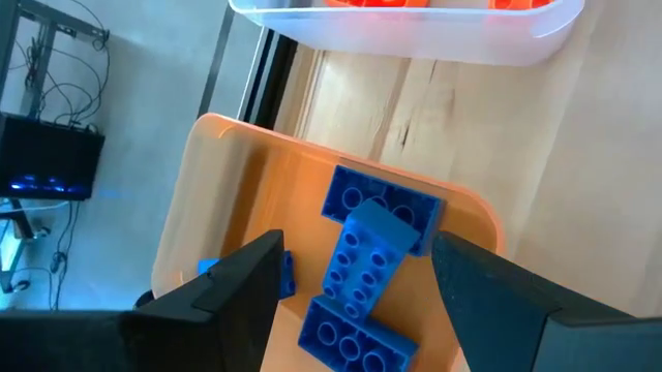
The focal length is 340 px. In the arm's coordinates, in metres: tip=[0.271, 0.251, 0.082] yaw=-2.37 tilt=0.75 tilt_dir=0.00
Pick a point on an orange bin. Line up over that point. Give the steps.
Orange bin: pixel (256, 174)
Where the gripper would land: (416, 244)
Error right in the picture: about -0.137 m
Error up in the picture: about 0.051 m
Picture right, in the arm's axes = (cos(yaw), sin(yaw)) = (cos(-2.37), sin(-2.37)) = (-0.717, -0.697)
Picture up, in the arm's axes = (-sin(yaw), cos(yaw)) = (0.697, -0.717)
Move = error right * picture right + error up * picture up = -0.137 * (-0.717, -0.697) + 0.051 * (0.697, -0.717) = (0.134, 0.059) m
New position = tip + move = (0.271, 0.251) + (0.134, 0.059) = (0.405, 0.310) m
Length of the move = sqrt(0.134^2 + 0.059^2) = 0.146 m
Already lined up (within 0.02 m)? 0.146 >= 0.02, so no
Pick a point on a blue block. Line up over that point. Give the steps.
Blue block: pixel (353, 345)
Where the gripper would land: (416, 244)
Error right in the picture: about -0.051 m
Error up in the picture: about -0.058 m
Picture right, in the arm's axes = (cos(yaw), sin(yaw)) = (cos(-2.37), sin(-2.37)) = (-0.717, -0.697)
Picture up, in the arm's axes = (-sin(yaw), cos(yaw)) = (0.697, -0.717)
Move = error right * picture right + error up * picture up = -0.051 * (-0.717, -0.697) + (-0.058) * (0.697, -0.717) = (-0.004, 0.077) m
New position = tip + move = (0.271, 0.251) + (-0.004, 0.077) = (0.267, 0.328) m
Length of the move = sqrt((-0.004)^2 + 0.077^2) = 0.077 m
Already lined up (within 0.02 m)? 0.077 >= 0.02, so no
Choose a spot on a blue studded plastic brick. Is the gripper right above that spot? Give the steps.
Blue studded plastic brick: pixel (378, 239)
Where the gripper would land: (416, 244)
Error right in the picture: about -0.016 m
Error up in the picture: about 0.003 m
Picture right, in the arm's axes = (cos(yaw), sin(yaw)) = (cos(-2.37), sin(-2.37)) = (-0.717, -0.697)
Picture up, in the arm's axes = (-sin(yaw), cos(yaw)) = (0.697, -0.717)
Move = error right * picture right + error up * picture up = -0.016 * (-0.717, -0.697) + 0.003 * (0.697, -0.717) = (0.014, 0.009) m
New position = tip + move = (0.271, 0.251) + (0.014, 0.009) = (0.285, 0.260) m
Length of the move = sqrt(0.014^2 + 0.009^2) = 0.017 m
Lined up (within 0.02 m)? 0.017 < 0.02, so yes
